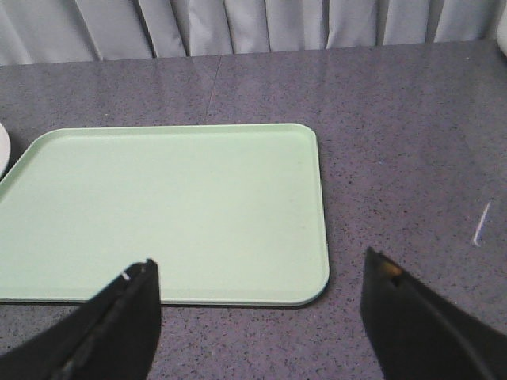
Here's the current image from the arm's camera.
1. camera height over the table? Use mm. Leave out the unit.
298
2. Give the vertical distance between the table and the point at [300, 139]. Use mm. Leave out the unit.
0
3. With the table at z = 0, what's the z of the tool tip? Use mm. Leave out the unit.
197
